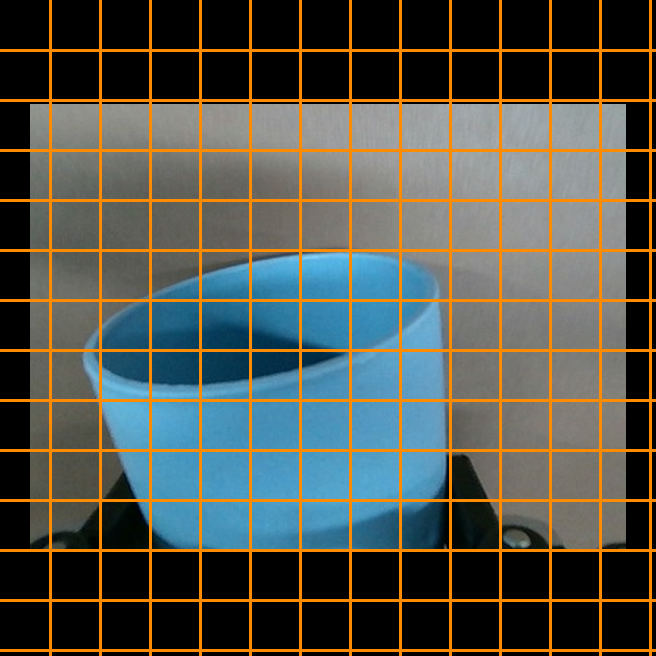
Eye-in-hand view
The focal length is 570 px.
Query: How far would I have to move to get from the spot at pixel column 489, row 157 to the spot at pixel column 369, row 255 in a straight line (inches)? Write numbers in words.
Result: two inches
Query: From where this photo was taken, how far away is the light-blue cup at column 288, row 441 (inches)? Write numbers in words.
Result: four inches
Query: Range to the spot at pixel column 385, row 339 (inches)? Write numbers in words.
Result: four inches
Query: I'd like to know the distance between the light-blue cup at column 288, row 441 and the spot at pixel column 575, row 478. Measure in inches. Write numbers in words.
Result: five inches
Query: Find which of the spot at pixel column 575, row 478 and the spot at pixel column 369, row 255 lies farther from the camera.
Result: the spot at pixel column 575, row 478
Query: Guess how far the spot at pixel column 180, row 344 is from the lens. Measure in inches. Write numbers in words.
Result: six inches
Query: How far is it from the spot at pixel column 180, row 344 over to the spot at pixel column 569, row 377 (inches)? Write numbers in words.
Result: five inches
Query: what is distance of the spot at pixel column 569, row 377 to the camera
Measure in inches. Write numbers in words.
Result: seven inches
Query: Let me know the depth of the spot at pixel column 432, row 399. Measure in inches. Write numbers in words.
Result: five inches
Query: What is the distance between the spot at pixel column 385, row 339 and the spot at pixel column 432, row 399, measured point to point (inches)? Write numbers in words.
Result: one inch
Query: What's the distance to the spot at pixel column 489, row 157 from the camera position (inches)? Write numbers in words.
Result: six inches
